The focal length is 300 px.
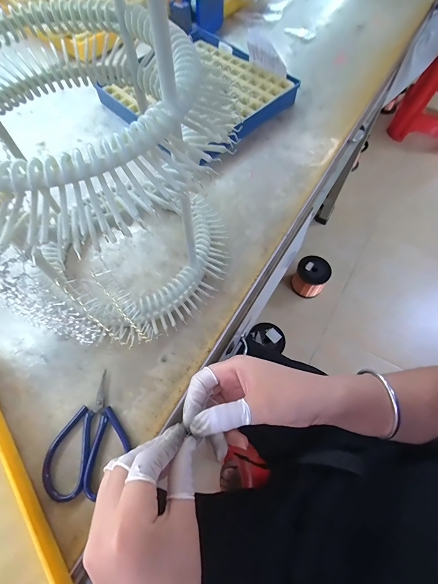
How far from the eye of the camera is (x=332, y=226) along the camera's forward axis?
4.465ft

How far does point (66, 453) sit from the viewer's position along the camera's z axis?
297 mm

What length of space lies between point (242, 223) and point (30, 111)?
0.476 m

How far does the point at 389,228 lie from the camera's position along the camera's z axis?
53.04 inches

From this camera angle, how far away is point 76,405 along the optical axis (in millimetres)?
322

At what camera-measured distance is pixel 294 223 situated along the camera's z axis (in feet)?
1.431

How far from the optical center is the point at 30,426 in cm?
31.2

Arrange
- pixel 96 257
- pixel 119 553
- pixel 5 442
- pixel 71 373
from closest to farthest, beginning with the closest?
pixel 119 553, pixel 5 442, pixel 71 373, pixel 96 257

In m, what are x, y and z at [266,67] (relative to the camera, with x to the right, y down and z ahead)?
(0.093, -0.435, 0.579)

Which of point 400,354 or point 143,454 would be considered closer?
point 143,454

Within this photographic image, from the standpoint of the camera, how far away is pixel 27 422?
313 mm

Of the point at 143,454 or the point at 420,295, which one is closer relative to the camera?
the point at 143,454

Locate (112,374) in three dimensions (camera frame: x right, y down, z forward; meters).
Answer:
(-0.119, 0.092, 0.336)

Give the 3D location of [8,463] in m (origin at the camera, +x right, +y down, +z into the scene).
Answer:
(-0.188, 0.153, 0.267)

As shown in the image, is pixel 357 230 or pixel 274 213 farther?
pixel 357 230

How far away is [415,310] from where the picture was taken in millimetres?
1282

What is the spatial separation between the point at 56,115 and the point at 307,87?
1.613ft

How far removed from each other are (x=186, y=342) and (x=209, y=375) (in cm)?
9.9

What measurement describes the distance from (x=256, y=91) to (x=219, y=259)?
378 mm

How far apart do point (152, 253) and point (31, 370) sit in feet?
0.658

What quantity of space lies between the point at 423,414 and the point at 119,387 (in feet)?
1.017

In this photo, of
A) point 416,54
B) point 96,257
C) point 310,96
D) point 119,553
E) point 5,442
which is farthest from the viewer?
point 416,54

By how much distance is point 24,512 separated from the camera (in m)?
0.249
